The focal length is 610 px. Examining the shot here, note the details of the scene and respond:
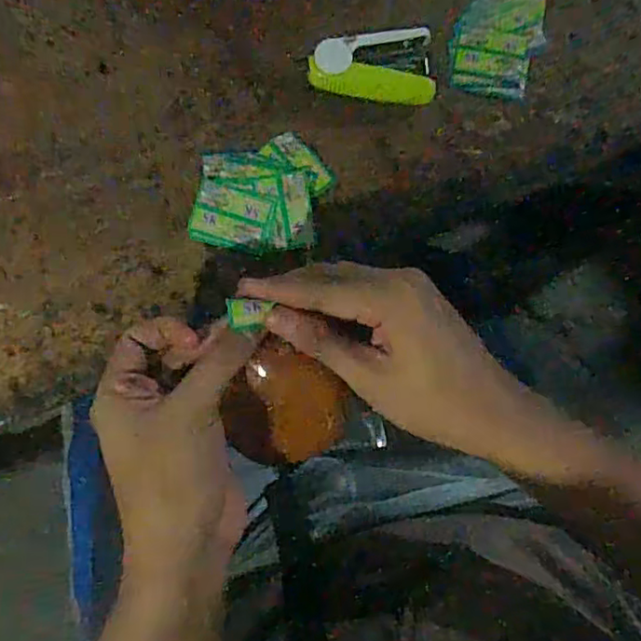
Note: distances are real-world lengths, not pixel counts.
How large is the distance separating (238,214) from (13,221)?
0.496ft

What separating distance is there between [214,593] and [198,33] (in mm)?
359

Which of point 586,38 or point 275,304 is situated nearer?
point 275,304

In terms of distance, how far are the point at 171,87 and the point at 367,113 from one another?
137 millimetres

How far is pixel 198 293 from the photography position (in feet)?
1.314

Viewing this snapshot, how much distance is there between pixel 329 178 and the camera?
41.6 cm

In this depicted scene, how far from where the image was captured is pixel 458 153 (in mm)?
421

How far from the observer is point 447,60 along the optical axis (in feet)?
1.393

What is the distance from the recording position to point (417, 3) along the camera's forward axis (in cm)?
43.1

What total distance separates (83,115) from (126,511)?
0.904 ft

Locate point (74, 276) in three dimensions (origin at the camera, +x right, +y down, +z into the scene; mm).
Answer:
(-164, -29, 405)

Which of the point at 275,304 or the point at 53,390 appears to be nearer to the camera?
the point at 275,304

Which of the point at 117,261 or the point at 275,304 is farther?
the point at 117,261

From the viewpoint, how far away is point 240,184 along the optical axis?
0.410 m

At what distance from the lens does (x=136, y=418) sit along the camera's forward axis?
0.300m

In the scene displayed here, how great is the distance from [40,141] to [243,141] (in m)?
0.138

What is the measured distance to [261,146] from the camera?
41.6 centimetres

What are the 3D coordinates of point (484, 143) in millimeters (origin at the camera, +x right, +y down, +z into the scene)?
(114, -123, 423)

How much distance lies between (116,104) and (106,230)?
8.9 centimetres

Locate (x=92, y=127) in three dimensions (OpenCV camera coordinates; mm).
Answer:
(-157, -133, 418)

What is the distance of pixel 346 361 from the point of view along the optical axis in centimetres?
31.4
